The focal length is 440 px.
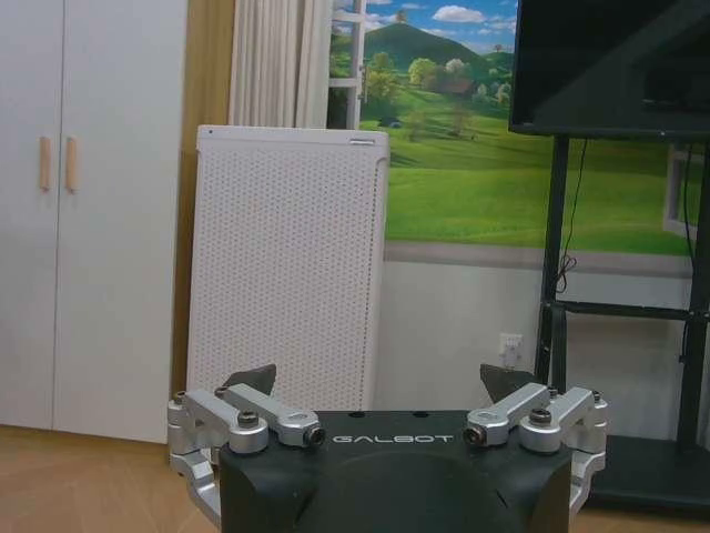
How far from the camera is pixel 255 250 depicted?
4.078 feet

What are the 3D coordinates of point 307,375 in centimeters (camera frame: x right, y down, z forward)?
(-13.8, 29.2, 124.7)

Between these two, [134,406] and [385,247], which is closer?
[134,406]

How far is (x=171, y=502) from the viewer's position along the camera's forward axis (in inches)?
46.77

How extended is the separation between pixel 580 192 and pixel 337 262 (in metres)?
1.020

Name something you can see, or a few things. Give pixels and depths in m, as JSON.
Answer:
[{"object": "TV stand", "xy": [621, 310], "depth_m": 1.348}]

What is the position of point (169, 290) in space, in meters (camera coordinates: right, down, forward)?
(-0.564, 0.050, 1.314)

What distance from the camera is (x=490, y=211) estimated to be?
1.673 m

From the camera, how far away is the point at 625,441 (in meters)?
1.580

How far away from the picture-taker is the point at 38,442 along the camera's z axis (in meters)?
1.437

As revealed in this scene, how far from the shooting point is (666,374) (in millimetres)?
1630

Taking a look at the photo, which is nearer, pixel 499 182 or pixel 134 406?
pixel 134 406

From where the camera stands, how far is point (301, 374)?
1.249 meters

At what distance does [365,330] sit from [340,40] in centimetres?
117.6

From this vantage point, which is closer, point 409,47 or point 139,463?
point 139,463

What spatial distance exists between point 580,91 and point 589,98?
0.035 metres

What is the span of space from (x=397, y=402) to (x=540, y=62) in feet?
4.322

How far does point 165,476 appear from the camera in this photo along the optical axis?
1.286 meters
